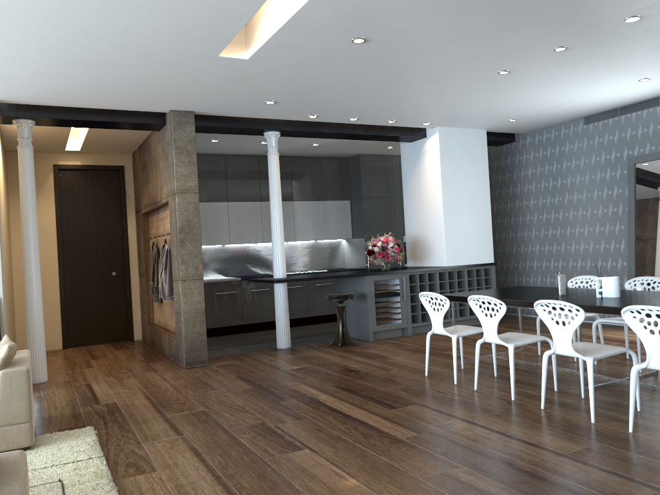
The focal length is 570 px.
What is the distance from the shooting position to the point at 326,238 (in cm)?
1050

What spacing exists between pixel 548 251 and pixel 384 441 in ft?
20.3

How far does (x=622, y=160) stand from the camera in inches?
307

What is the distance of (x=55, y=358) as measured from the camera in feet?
25.8

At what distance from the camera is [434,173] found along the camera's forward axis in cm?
851

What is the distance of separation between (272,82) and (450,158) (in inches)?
142

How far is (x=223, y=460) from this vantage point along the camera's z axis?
3568mm

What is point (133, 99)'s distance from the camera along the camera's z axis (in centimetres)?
610

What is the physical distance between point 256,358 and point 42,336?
242cm

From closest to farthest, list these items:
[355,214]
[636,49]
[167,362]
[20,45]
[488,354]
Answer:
[20,45] → [636,49] → [488,354] → [167,362] → [355,214]

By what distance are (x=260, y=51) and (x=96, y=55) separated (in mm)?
1353

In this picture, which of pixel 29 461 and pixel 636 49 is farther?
pixel 636 49

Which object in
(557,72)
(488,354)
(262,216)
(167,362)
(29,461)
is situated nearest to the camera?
(29,461)

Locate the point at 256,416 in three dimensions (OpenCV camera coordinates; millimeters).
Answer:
(-577, 1329, 4507)

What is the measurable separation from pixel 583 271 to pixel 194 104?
5.96m

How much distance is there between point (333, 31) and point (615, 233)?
543cm

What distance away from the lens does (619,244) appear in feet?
25.9

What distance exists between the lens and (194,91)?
594cm

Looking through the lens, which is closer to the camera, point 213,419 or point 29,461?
point 29,461

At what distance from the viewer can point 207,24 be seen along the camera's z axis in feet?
13.9

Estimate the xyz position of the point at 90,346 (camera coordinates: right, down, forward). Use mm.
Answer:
(-3699, 1528, 8830)

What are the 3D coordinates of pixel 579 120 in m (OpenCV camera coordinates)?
(3.65, -1.86, 8.37)
